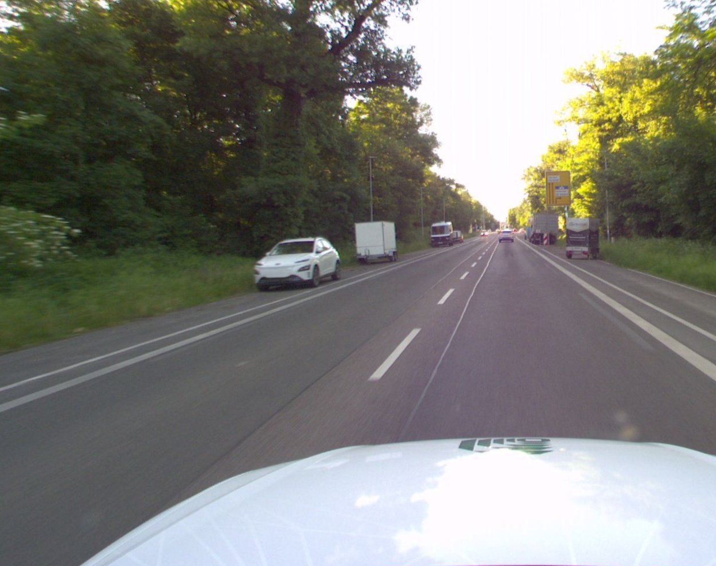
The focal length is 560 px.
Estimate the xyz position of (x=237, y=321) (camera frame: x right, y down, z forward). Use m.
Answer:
(-2.14, 0.69, 11.70)

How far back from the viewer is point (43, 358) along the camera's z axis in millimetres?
9677

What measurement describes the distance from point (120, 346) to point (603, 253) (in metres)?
23.5

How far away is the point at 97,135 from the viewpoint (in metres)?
25.0

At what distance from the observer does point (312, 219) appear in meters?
41.2

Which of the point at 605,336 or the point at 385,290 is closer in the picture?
the point at 605,336

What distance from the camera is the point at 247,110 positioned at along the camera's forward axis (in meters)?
36.0

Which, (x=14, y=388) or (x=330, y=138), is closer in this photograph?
(x=14, y=388)

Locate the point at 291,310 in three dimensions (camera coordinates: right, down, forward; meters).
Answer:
(-1.28, 0.55, 12.93)

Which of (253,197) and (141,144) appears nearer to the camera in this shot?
(141,144)

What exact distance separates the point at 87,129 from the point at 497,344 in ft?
74.7

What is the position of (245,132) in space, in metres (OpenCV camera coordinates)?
(-6.25, -8.78, 34.82)

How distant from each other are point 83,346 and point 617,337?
8.51m

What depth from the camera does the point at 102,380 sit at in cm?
744

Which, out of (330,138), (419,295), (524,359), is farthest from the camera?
(330,138)

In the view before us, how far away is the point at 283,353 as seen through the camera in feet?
26.3

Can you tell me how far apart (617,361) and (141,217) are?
24.7 meters

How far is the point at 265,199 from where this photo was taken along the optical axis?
103 ft

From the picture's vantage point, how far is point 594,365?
5959mm

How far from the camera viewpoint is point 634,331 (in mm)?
7741

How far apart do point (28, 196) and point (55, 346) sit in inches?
521

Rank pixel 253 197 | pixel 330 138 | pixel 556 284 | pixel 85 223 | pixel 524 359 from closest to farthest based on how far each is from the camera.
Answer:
pixel 524 359 < pixel 556 284 < pixel 85 223 < pixel 253 197 < pixel 330 138

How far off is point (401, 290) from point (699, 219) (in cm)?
1904
